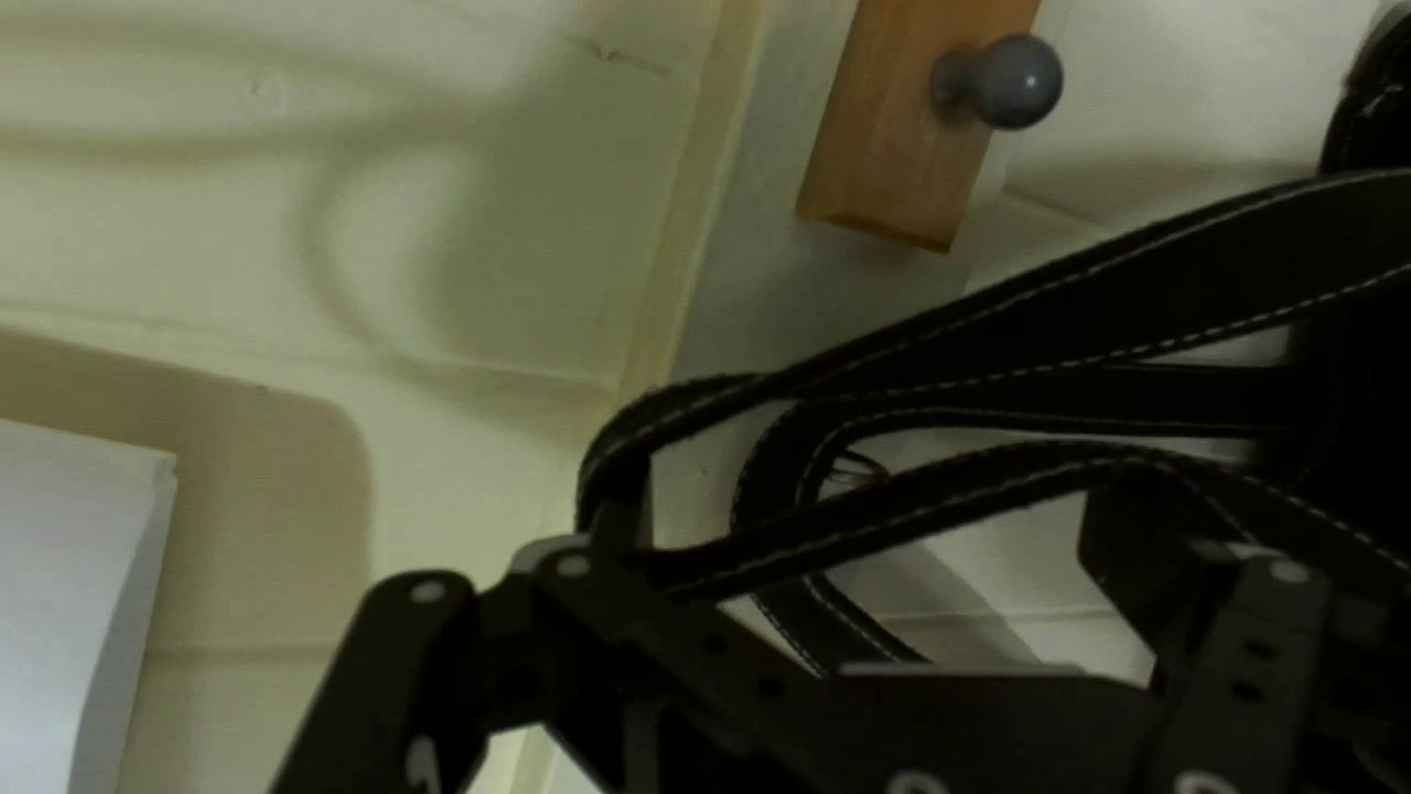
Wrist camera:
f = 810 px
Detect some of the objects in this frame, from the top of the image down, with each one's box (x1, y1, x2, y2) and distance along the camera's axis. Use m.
wooden coat rack: [796, 0, 1041, 251]; 0.197 m
white paper: [0, 421, 175, 794]; 0.134 m

